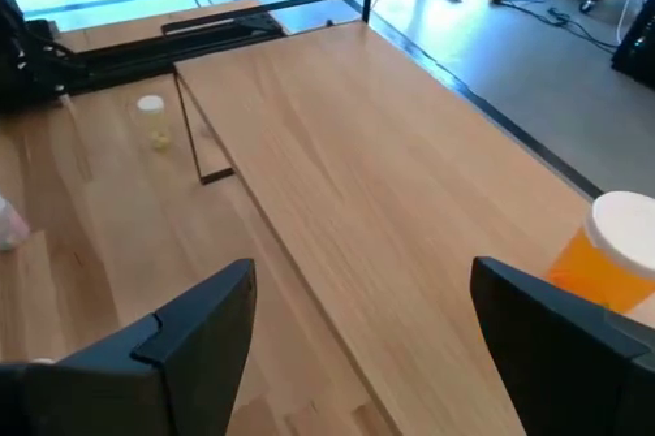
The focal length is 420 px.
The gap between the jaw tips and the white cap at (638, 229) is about 143 mm.
